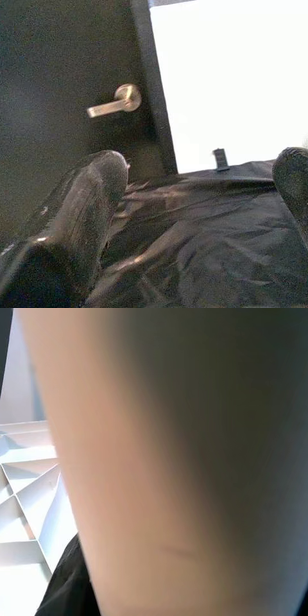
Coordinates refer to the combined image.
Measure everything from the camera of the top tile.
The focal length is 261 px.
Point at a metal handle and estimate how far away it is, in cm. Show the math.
Position in the image: (115, 106)
Endpoints: (89, 117), (139, 92)
Apparent size = sqrt((139 - 89)**2 + (117 - 92)**2) = 56 px
Actual size ~ 13.7 cm
Distance from the camera = focal length * actual size / apparent size = 261 * 13.7 / 56 = 63.9 cm
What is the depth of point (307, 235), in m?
0.08
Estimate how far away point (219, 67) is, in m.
0.54
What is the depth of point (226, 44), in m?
0.53
